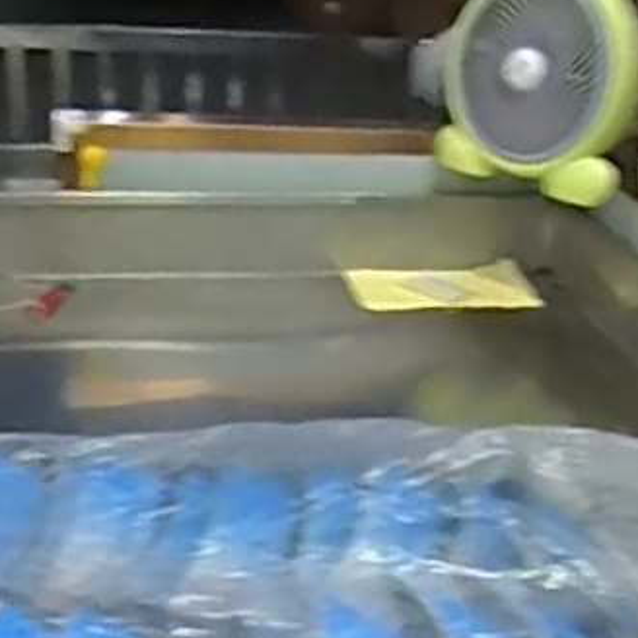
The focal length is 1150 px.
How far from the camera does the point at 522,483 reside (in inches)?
24.80

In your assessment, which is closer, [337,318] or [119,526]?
[119,526]

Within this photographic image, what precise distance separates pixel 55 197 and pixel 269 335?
0.29 meters

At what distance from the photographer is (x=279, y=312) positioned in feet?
4.41

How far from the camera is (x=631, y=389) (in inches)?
54.96

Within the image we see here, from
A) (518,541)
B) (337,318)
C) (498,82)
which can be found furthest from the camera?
(337,318)

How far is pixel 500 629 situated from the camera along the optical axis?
56.8 centimetres

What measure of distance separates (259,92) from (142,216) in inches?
32.31

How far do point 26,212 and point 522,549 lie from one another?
0.80 meters

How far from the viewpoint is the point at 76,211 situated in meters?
1.26

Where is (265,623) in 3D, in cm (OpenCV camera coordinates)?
(-2.7, 15.0, 55.8)

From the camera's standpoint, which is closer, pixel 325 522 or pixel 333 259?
pixel 325 522

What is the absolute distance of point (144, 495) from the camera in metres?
0.66

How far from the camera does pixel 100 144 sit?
4.061 ft

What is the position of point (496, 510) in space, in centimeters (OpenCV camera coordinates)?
(9.8, 10.6, 62.7)

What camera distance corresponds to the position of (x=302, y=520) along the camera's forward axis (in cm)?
64.4

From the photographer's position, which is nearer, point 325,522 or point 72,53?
point 325,522

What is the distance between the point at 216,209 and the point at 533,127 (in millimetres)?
364

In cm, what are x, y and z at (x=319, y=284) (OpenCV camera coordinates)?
(0.1, -3.8, 133.1)

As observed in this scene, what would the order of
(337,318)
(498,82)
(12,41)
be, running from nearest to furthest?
1. (498,82)
2. (337,318)
3. (12,41)

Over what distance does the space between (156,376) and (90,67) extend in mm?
833

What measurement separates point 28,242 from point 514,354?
1.960 feet

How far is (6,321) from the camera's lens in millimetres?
1202
